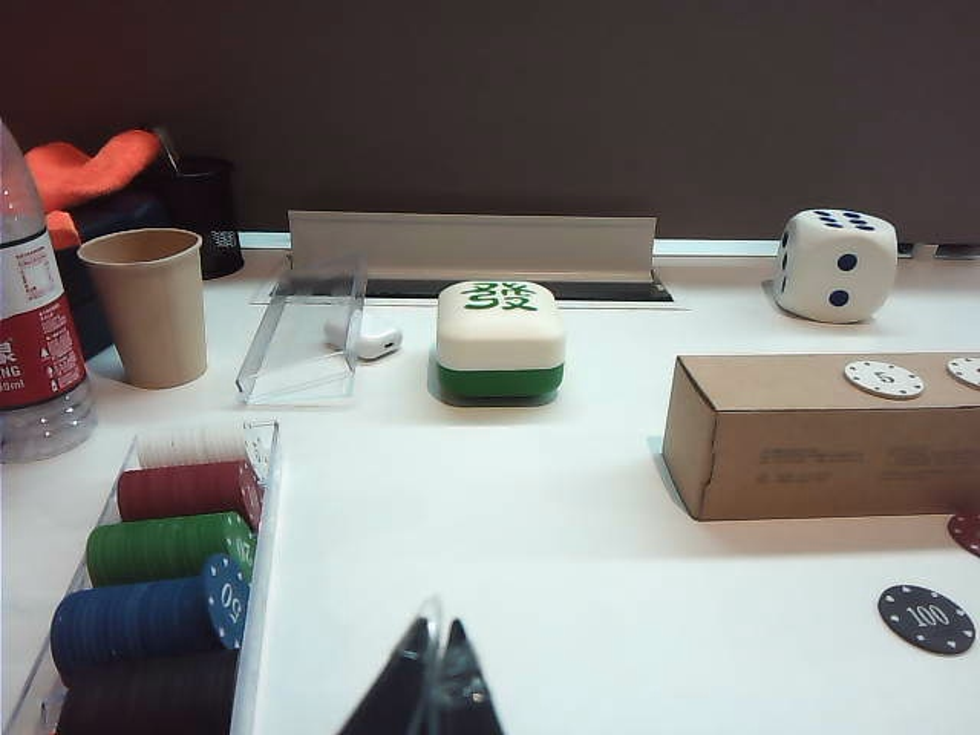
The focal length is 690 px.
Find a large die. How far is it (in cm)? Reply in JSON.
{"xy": [838, 253], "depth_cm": 58.5}
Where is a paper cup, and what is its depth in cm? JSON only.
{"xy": [144, 268], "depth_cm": 43.4}
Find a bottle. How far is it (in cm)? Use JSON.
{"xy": [46, 394], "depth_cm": 38.8}
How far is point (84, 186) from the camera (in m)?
0.54
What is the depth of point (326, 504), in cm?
37.4
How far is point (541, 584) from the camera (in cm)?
32.5
